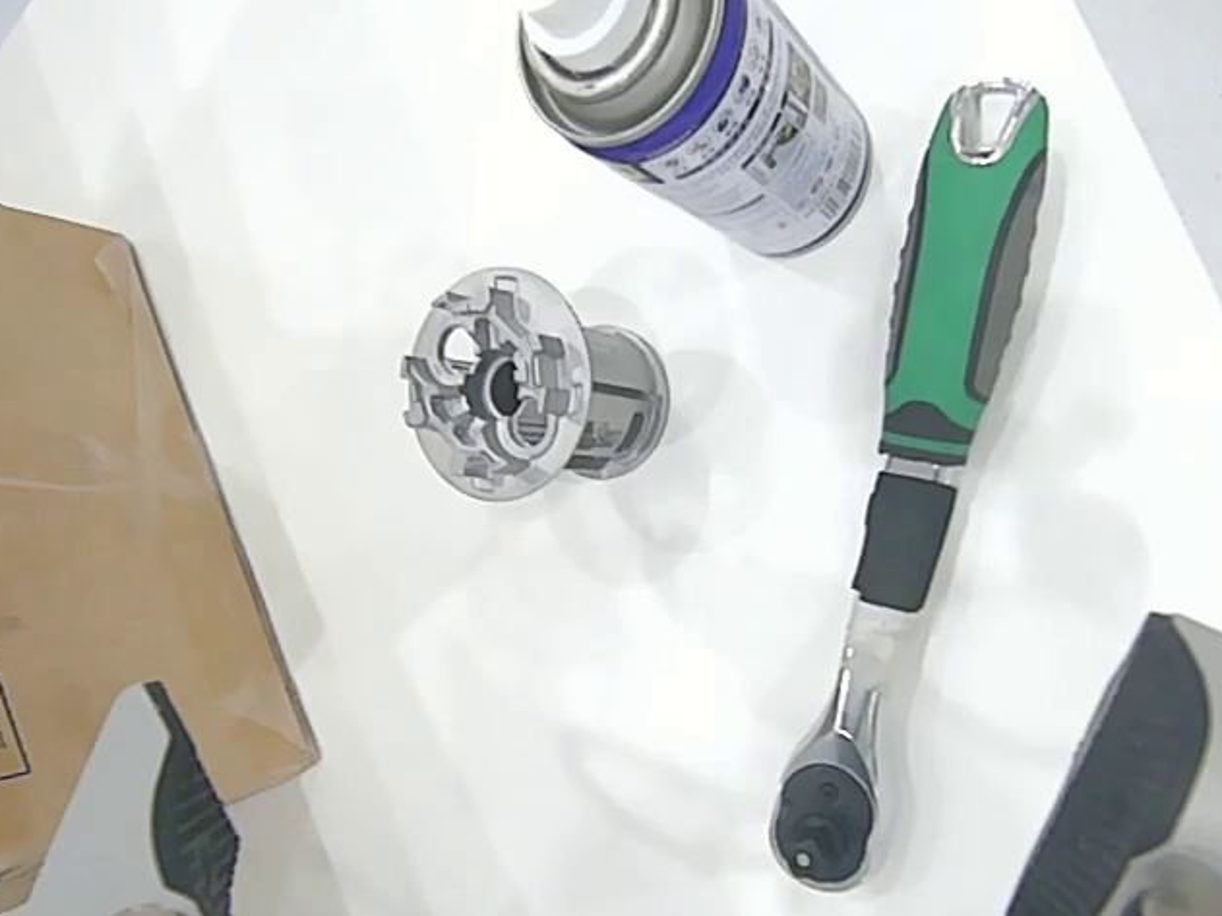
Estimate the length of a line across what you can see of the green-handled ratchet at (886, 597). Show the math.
Physical size: about 20.2 cm
Edges: (821, 887), (1005, 79)
Size in the image = sqrt((1005 - 821)^2 + (887 - 79)^2) = 829 px
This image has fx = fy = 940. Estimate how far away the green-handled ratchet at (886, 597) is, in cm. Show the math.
Depth = focal length * physical size / size in the image = 940 * 20.2 / 829 = 22.9 cm
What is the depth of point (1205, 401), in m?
0.22
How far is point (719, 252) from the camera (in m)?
0.27
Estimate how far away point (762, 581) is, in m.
0.28
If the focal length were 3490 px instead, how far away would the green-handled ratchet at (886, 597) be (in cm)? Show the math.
Depth = focal length * physical size / size in the image = 3490 * 20.2 / 829 = 85.0 cm
